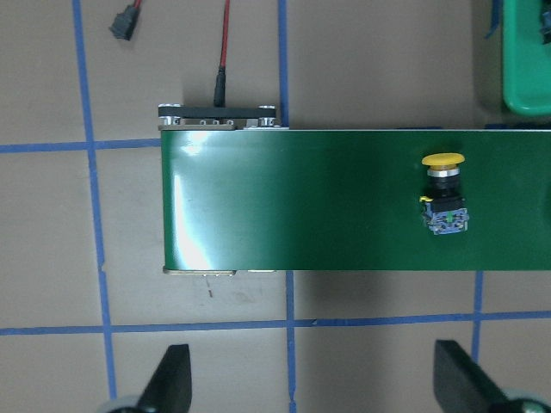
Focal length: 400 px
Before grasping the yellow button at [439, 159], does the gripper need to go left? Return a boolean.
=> false
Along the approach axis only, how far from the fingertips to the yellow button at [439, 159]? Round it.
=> The along-axis distance from the fingertips to the yellow button at [439, 159] works out to 0.26 m.
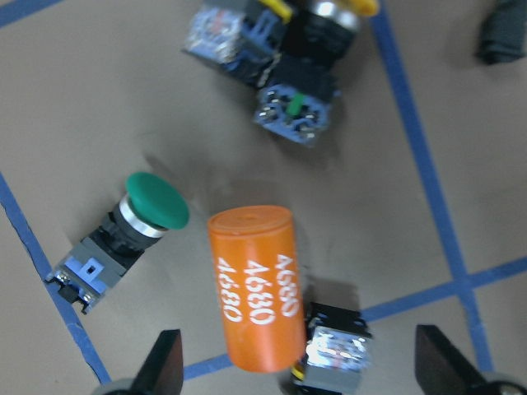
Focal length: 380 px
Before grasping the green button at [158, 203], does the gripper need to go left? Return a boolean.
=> true
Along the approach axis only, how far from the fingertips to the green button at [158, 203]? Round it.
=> The along-axis distance from the fingertips to the green button at [158, 203] works out to 0.04 m.
